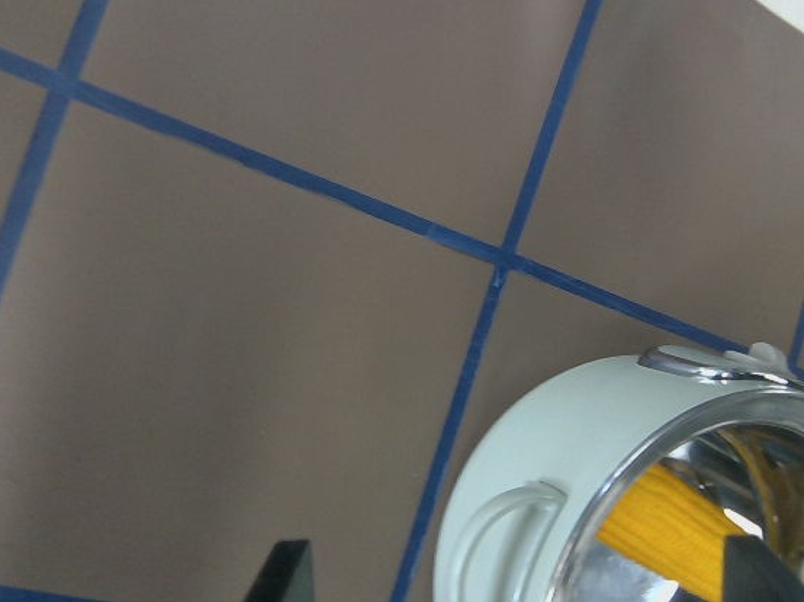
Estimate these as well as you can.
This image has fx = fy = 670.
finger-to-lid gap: 286 millimeters
